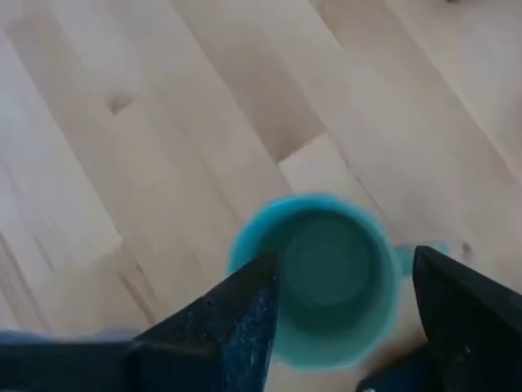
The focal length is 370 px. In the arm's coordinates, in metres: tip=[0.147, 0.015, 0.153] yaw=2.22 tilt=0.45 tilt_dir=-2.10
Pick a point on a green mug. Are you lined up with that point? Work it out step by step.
Green mug: pixel (319, 277)
Spot straight below the gripper: (370, 243)
Error right in the picture ≈ -0.038 m
Error up in the picture ≈ -0.025 m
Picture right, in the arm's axes = (cos(yaw), sin(yaw)) = (cos(2.22), sin(2.22)) = (-0.605, 0.797)
Picture up, in the arm's axes = (-sin(yaw), cos(yaw)) = (-0.797, -0.605)
Move = error right · picture right + error up · picture up = -0.038 · (-0.605, 0.797) + (-0.025) · (-0.797, -0.605) = (0.043, -0.015) m
Goal = tip + move = (0.147, 0.015) + (0.043, -0.015) = (0.190, 0.000) m
Length of the move = √(0.043² + (-0.015)²) = 0.046 m
Lined up (within 0.02 m)? 0.046 ≥ 0.02, so no
